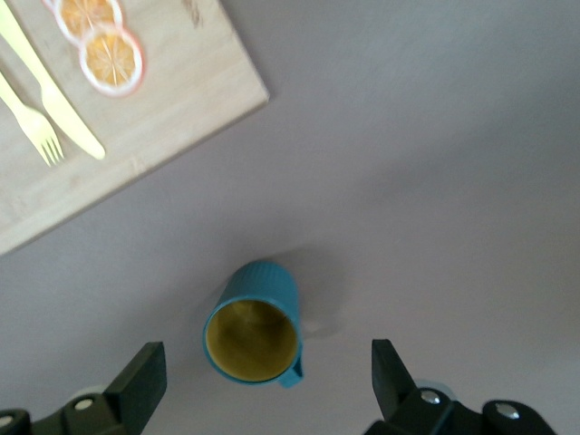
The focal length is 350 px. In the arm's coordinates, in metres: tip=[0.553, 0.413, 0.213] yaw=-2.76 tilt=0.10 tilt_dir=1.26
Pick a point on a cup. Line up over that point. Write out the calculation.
Cup: at (252, 339)
Going straight down, the gripper lands at: (292, 238)
Offset right in the image: about -0.039 m
Offset up in the image: about -0.097 m
Image right, in the arm's axes = (cos(yaw), sin(yaw)) = (cos(-2.76), sin(-2.76)) = (-0.928, -0.372)
Image up, in the arm's axes = (-sin(yaw), cos(yaw)) = (0.372, -0.928)
Move = offset right * image right + offset up * image up = -0.039 * (-0.928, -0.372) + (-0.097) * (0.372, -0.928) = (0.000, 0.105) m
New position = tip + move = (0.553, 0.413) + (0.000, 0.105) = (0.553, 0.518) m
Length of the move = sqrt(0.000^2 + 0.105^2) = 0.105 m
Already lined up (within 0.02 m)? 0.105 >= 0.02, so no
